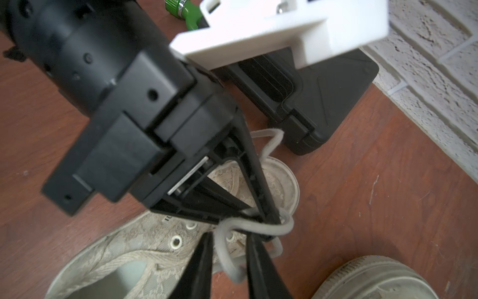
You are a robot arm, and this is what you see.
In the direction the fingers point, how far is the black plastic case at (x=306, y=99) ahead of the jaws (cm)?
The black plastic case at (x=306, y=99): 14.9 cm.
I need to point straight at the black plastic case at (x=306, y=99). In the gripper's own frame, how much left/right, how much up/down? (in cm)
Shift 9.1 cm to the right and 4.5 cm up.
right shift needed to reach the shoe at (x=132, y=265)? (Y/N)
N
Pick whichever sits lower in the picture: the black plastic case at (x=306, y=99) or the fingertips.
In the picture, the fingertips appear lower than the black plastic case at (x=306, y=99).
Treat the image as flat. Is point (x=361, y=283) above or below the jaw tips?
In the image, point (x=361, y=283) is below the jaw tips.
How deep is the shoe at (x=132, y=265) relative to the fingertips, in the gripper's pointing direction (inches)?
Roughly 0.5 in ahead of the tips.
